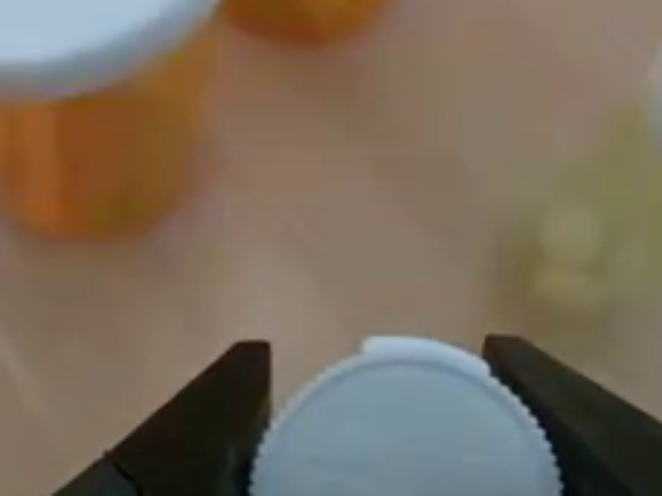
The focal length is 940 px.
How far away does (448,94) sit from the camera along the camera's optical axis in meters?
0.159

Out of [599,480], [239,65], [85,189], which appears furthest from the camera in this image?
[239,65]

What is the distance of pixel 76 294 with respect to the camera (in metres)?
0.142

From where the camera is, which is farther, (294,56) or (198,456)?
(294,56)

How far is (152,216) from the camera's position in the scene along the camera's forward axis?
0.143m

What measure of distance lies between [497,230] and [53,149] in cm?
7.5

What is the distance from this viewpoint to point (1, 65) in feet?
0.259

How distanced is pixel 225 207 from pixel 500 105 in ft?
0.163

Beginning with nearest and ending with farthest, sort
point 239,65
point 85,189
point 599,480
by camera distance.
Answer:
point 599,480 → point 85,189 → point 239,65

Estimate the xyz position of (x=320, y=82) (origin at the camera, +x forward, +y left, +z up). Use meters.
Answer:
(0.157, 0.002, 0.028)

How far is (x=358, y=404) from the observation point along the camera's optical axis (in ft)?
0.277

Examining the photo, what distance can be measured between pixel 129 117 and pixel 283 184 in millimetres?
51

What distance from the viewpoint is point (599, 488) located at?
0.246 ft

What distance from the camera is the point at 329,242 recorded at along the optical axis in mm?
150

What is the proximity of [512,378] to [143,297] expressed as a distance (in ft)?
0.222

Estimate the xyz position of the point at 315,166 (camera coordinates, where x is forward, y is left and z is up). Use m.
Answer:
(0.153, 0.003, 0.013)

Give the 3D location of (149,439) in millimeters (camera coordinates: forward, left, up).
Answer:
(78, 15, -16)

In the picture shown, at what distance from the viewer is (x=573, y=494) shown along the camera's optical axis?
0.080m

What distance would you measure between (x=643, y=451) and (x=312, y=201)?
83 millimetres

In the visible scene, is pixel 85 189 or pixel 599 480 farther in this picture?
pixel 85 189

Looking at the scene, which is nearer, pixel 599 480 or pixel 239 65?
pixel 599 480

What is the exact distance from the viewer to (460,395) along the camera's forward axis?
85 mm

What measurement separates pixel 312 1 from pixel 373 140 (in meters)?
0.025
